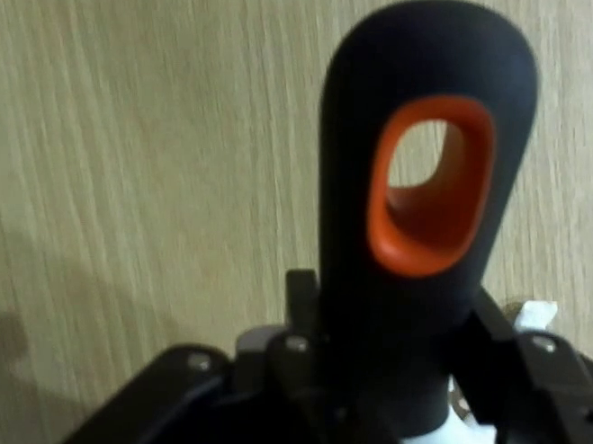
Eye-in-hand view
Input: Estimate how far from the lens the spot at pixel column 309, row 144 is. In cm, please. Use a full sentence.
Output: The camera is separated from the spot at pixel column 309, row 144 by 29.4 cm.
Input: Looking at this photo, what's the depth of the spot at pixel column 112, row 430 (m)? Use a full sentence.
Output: The estimated depth of the spot at pixel column 112, row 430 from the camera is 0.098 m.
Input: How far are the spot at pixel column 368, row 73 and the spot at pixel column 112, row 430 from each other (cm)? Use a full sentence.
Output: The direct distance between the spot at pixel column 368, row 73 and the spot at pixel column 112, row 430 works out to 6.7 cm.
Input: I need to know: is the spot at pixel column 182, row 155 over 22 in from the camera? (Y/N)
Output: N
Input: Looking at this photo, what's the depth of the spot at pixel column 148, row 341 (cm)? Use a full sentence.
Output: The camera is separated from the spot at pixel column 148, row 341 by 29.2 cm.
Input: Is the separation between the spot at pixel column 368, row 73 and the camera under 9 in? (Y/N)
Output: Y
